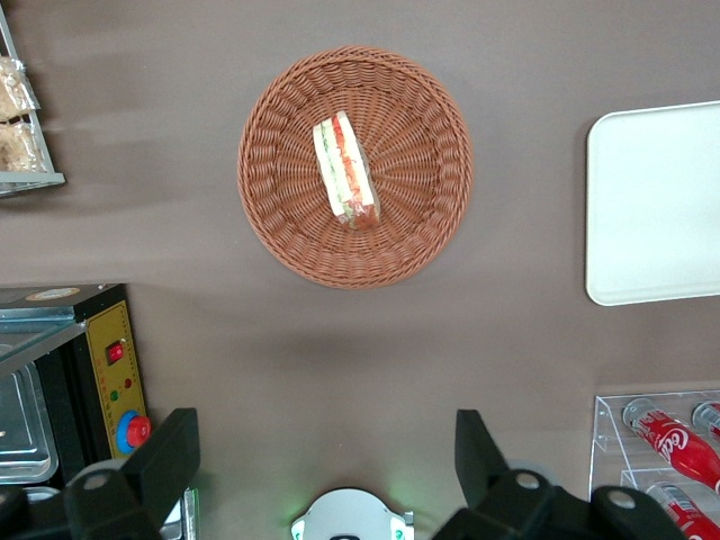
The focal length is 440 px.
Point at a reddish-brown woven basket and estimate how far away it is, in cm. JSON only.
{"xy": [411, 129], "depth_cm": 56.8}
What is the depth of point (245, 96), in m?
0.57
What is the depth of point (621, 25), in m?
0.55
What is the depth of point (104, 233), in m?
0.62
